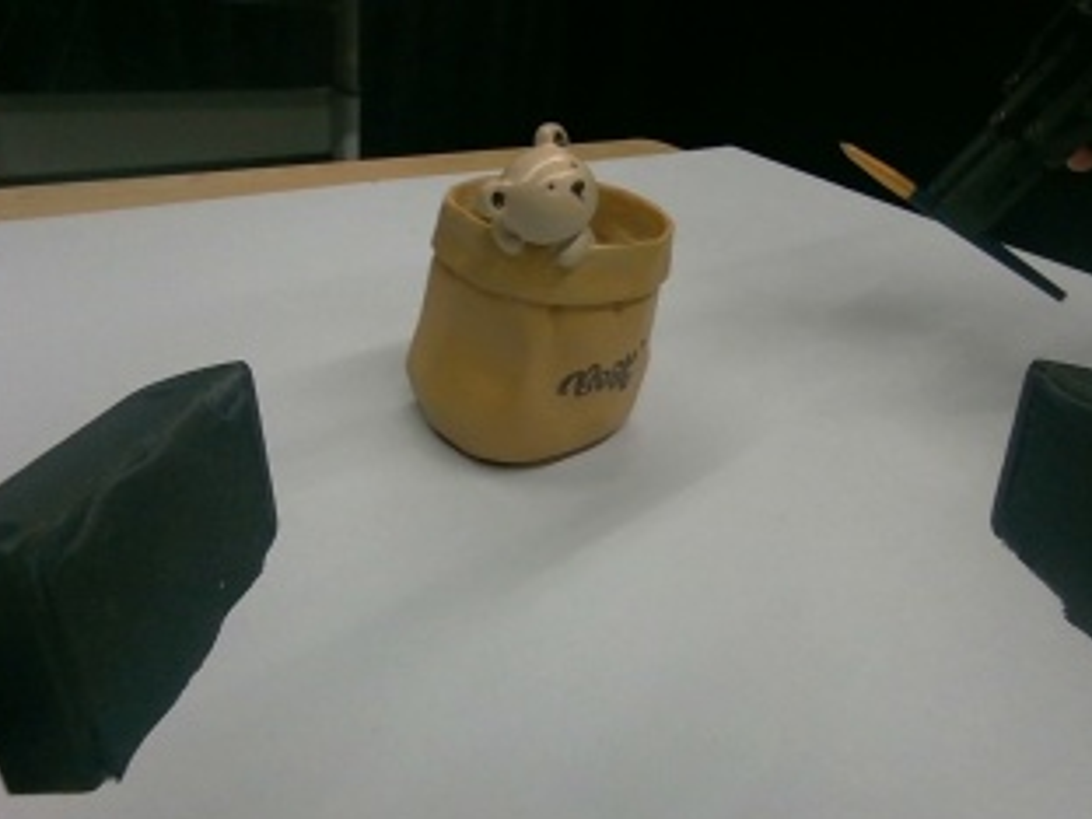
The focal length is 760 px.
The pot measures 8 cm across.
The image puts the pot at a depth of 23 cm.
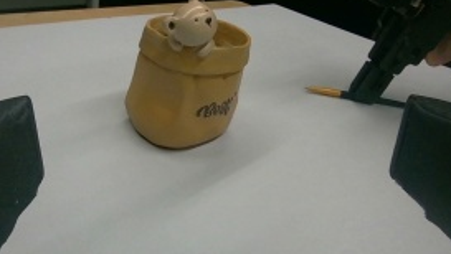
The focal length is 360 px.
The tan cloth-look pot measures 8 cm across.
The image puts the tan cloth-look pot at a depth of 23 cm.
